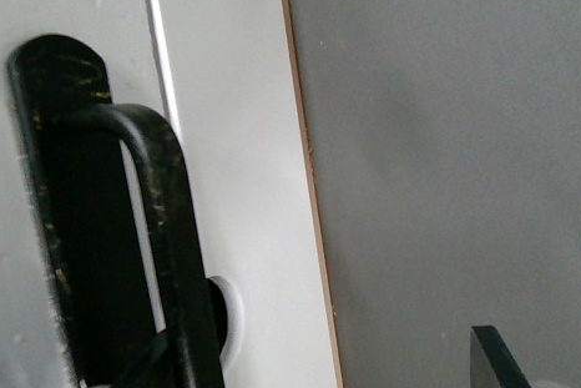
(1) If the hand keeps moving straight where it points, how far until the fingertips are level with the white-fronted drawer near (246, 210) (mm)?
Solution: 65 mm.
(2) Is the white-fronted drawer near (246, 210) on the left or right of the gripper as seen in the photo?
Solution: It's left for the white-fronted drawer near (246, 210).
